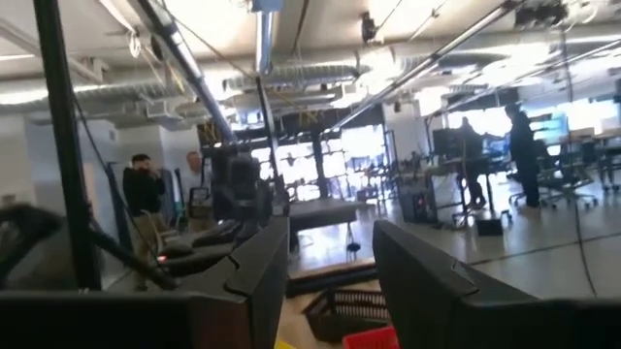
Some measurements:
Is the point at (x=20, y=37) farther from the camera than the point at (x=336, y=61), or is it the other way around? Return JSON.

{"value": "point at (x=336, y=61)"}

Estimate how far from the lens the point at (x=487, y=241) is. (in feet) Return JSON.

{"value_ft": 11.3}

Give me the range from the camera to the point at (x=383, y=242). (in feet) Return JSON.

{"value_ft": 0.3}

